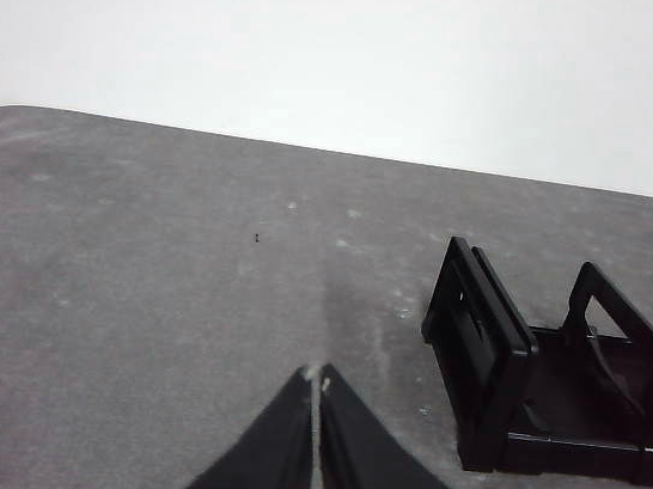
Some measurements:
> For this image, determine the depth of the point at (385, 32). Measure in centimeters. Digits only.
67
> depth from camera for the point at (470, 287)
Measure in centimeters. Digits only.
31
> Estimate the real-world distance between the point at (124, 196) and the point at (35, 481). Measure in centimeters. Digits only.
32
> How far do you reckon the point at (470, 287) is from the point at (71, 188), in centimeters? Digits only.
38
